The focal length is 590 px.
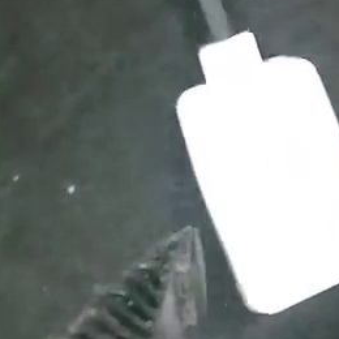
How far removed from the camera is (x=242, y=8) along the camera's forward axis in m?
0.127

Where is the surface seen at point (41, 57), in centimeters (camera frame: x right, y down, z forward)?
(-2.6, -2.3, 12.9)

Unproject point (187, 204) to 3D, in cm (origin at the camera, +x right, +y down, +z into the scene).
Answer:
(0.4, 0.8, 14.0)

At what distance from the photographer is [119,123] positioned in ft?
0.439

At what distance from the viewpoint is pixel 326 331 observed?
0.500 ft

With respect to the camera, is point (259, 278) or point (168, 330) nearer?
point (168, 330)

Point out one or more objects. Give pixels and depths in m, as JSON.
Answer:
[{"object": "white plug", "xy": [275, 179], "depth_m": 0.131}]

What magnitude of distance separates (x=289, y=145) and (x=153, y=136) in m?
0.031

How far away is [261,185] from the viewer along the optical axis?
0.131m

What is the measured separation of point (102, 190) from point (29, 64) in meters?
0.031

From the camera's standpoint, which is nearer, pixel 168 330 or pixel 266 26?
pixel 168 330

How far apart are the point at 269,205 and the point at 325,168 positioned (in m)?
0.015

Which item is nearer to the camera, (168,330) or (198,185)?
(168,330)

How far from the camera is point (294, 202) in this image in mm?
131

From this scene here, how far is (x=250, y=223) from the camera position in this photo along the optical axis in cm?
13.2

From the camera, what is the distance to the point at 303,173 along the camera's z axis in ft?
0.429

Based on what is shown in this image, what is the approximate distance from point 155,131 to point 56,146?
0.071 ft

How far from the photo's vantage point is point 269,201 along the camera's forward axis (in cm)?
13.1
